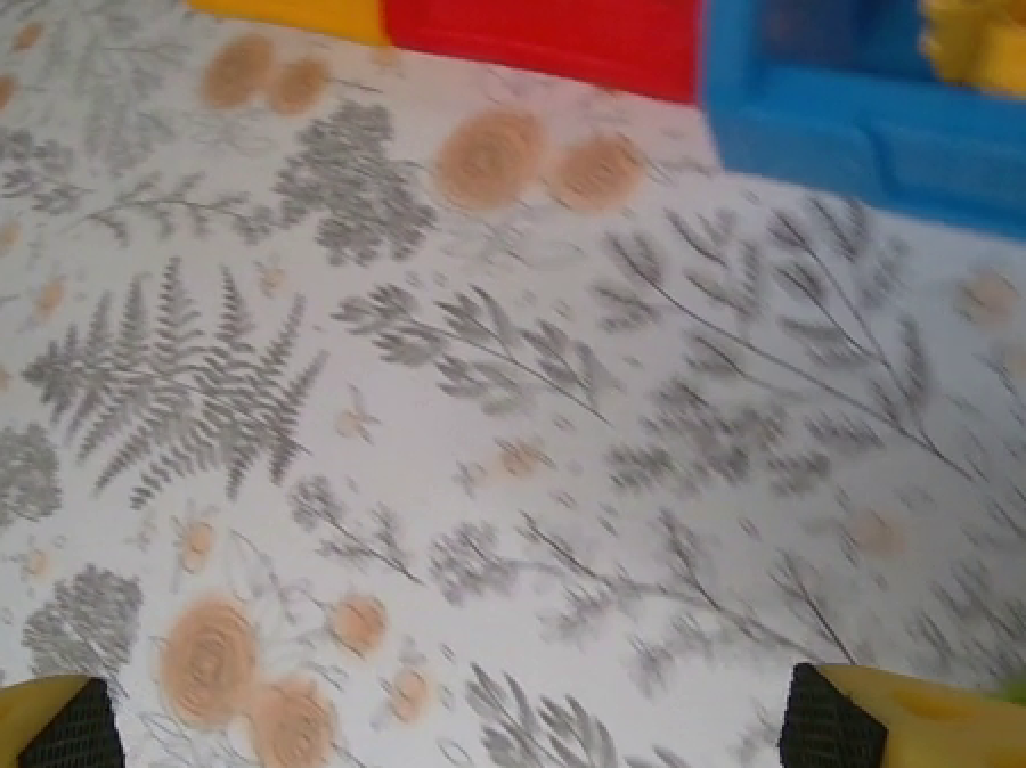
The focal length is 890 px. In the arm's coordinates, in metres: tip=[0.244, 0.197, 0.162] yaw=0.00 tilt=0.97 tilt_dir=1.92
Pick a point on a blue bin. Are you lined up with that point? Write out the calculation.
Blue bin: pixel (821, 90)
Going straight down, the gripper lands at: (719, 755)
Gap right in the picture ≈ 0.055 m
Gap up in the picture ≈ 0.137 m
Picture right, in the arm's axes = (cos(yaw), sin(yaw)) = (cos(0.00), sin(0.00)) = (1.000, 0.000)
Picture up, in the arm's axes = (-sin(yaw), cos(yaw)) = (0.000, 1.000)
Move = gap right × picture right + gap up × picture up = 0.055 × (1.000, 0.000) + 0.137 × (0.000, 1.000) = (0.055, 0.137) m
New position = tip + move = (0.244, 0.197) + (0.055, 0.137) = (0.299, 0.334) m
Length of the move = √(0.055² + 0.137²) = 0.148 m
Lined up (within 0.02 m)? 0.148 ≥ 0.02, so no
